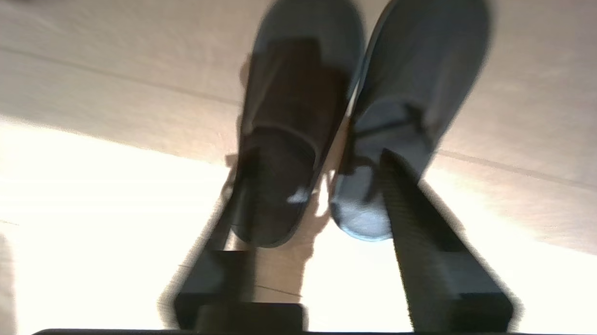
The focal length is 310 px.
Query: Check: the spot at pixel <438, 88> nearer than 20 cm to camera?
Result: No.
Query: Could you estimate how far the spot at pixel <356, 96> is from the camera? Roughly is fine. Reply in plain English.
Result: From where the picture was taken, the spot at pixel <356, 96> is about 31 cm away.
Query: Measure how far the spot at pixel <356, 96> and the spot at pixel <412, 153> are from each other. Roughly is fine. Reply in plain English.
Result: A straight line from the spot at pixel <356, 96> to the spot at pixel <412, 153> would be 8 cm long.
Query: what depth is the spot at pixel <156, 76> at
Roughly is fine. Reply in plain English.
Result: From the viewpoint of this photo, the spot at pixel <156, 76> is 32 cm away.
